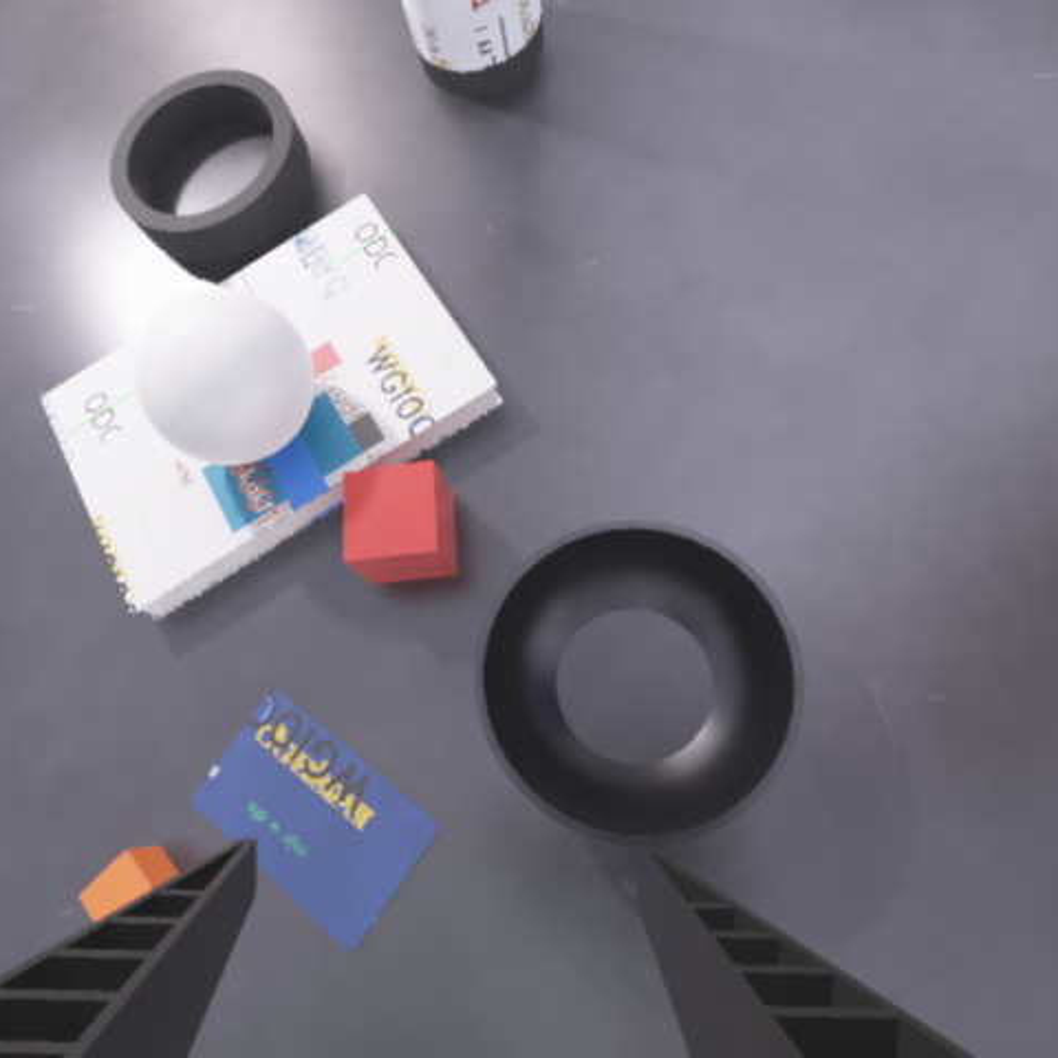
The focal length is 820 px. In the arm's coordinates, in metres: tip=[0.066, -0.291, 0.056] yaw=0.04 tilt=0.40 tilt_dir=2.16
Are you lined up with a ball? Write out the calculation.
Ball: at (223, 375)
Where the gripper would land: (541, 832)
Error right in the image ≈ -0.101 m
Error up in the image ≈ 0.149 m
Image right, in the arm's axes = (cos(yaw), sin(yaw)) = (cos(0.04), sin(0.04)) = (0.999, 0.040)
Image up, in the arm's axes = (-sin(yaw), cos(yaw)) = (-0.040, 0.999)
Move = error right · image right + error up · image up = -0.101 · (0.999, 0.040) + 0.149 · (-0.040, 0.999) = (-0.107, 0.145) m
New position = tip + move = (0.066, -0.291) + (-0.107, 0.145) = (-0.041, -0.146) m
Distance to move = √((-0.107)² + 0.145²) = 0.180 m
Lined up (within 0.02 m)? 0.180 ≥ 0.02, so no
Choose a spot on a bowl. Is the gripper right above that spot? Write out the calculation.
Bowl: at (640, 682)
Where the gripper would land: (541, 832)
Error right in the image ≈ 0.036 m
Error up in the image ≈ 0.053 m
Image right, in the arm's axes = (cos(yaw), sin(yaw)) = (cos(0.04), sin(0.04)) = (0.999, 0.040)
Image up, in the arm's axes = (-sin(yaw), cos(yaw)) = (-0.040, 0.999)
Move = error right · image right + error up · image up = 0.036 · (0.999, 0.040) + 0.053 · (-0.040, 0.999) = (0.034, 0.054) m
New position = tip + move = (0.066, -0.291) + (0.034, 0.054) = (0.100, -0.237) m
Distance to move = √(0.034² + 0.054²) = 0.064 m
Lined up (within 0.02 m)? 0.064 ≥ 0.02, so no
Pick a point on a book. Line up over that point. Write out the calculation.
Book: at (355, 419)
Where the gripper would land: (541, 832)
Error right in the image ≈ -0.075 m
Error up in the image ≈ 0.158 m
Image right, in the arm's axes = (cos(yaw), sin(yaw)) = (cos(0.04), sin(0.04)) = (0.999, 0.040)
Image up, in the arm's axes = (-sin(yaw), cos(yaw)) = (-0.040, 0.999)
Move = error right · image right + error up · image up = -0.075 · (0.999, 0.040) + 0.158 · (-0.040, 0.999) = (-0.081, 0.155) m
New position = tip + move = (0.066, -0.291) + (-0.081, 0.155) = (-0.015, -0.136) m
Distance to move = √((-0.081)² + 0.155²) = 0.175 m
Already lined up (within 0.02 m)? 0.175 ≥ 0.02, so no
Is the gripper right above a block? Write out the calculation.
Block: at (400, 523)
Where the gripper would land: (541, 832)
Error right in the image ≈ -0.048 m
Error up in the image ≈ 0.106 m
Image right, in the arm's axes = (cos(yaw), sin(yaw)) = (cos(0.04), sin(0.04)) = (0.999, 0.040)
Image up, in the arm's axes = (-sin(yaw), cos(yaw)) = (-0.040, 0.999)
Move = error right · image right + error up · image up = -0.048 · (0.999, 0.040) + 0.106 · (-0.040, 0.999) = (-0.052, 0.104) m
New position = tip + move = (0.066, -0.291) + (-0.052, 0.104) = (0.014, -0.187) m
Distance to move = √((-0.052)² + 0.104²) = 0.116 m
Lined up (within 0.02 m)? 0.116 ≥ 0.02, so no
